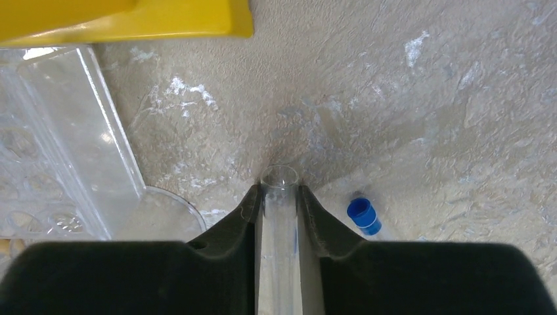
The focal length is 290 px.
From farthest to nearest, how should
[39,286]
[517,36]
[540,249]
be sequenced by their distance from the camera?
[540,249] > [517,36] > [39,286]

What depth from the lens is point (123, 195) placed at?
15.5cm

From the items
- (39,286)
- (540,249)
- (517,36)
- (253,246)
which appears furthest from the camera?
(540,249)

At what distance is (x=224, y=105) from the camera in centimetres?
12.7

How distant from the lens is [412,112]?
12.6cm

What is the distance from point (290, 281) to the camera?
0.195 meters

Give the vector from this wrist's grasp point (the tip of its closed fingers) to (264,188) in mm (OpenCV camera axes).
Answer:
(-9, -1, 1)

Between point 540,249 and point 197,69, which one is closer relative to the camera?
point 197,69

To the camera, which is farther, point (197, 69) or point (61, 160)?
point (61, 160)

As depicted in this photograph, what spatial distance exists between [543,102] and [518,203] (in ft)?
0.198

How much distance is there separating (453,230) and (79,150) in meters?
0.207

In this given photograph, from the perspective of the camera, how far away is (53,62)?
0.374 ft

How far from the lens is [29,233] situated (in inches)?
6.86

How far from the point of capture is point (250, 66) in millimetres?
117

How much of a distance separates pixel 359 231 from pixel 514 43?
0.113 meters

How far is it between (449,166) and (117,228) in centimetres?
18.8

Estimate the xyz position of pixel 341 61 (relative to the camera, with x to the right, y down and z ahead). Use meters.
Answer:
(0.023, -0.041, 0.115)

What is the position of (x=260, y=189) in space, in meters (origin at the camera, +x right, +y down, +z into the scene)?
(-0.011, 0.013, 0.136)

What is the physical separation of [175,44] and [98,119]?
2.05 inches

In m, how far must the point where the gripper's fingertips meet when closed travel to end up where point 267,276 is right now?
0.077

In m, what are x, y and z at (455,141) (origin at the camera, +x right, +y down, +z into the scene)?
(0.081, -0.010, 0.134)

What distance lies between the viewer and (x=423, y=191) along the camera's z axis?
0.151 meters

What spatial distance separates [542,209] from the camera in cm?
15.6

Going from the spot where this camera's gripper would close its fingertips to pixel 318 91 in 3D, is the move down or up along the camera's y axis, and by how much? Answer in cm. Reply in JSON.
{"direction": "up", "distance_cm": 4.5}

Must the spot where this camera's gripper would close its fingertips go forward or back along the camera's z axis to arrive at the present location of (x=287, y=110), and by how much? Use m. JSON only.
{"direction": "back", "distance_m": 0.023}

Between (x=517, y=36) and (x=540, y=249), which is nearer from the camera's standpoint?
(x=517, y=36)

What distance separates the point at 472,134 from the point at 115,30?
0.153m
